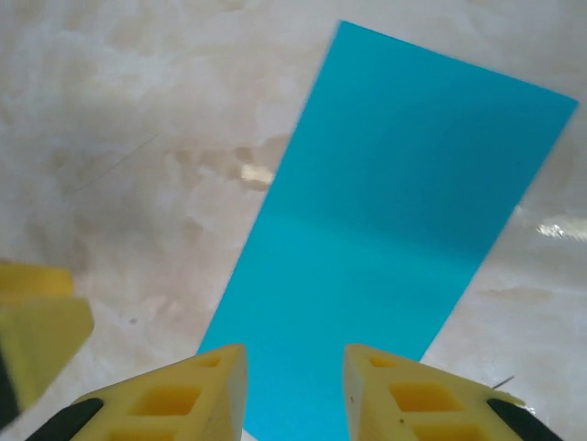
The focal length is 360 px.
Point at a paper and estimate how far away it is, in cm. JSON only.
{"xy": [404, 211], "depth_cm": 15.0}
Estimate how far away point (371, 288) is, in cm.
15.7
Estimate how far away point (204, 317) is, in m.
0.191
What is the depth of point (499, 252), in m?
0.138
